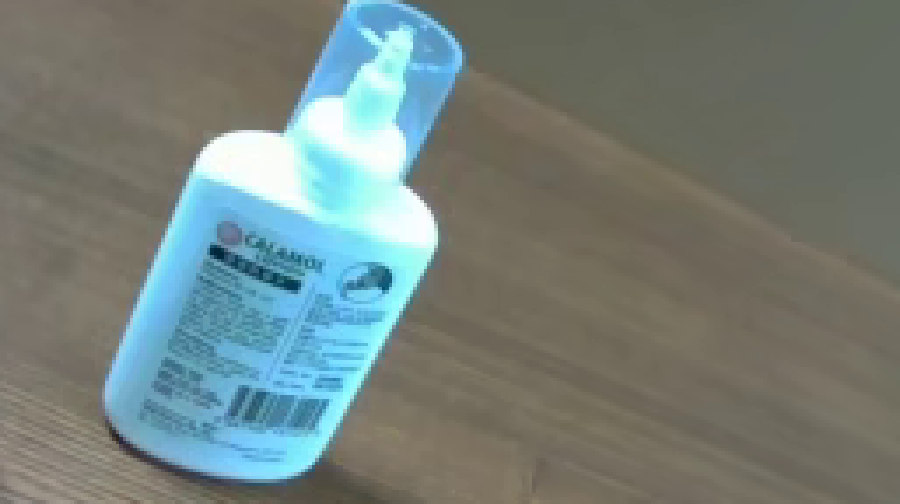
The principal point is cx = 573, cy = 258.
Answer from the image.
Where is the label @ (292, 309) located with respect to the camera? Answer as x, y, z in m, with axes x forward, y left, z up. (0.281, 0.070, -0.013)
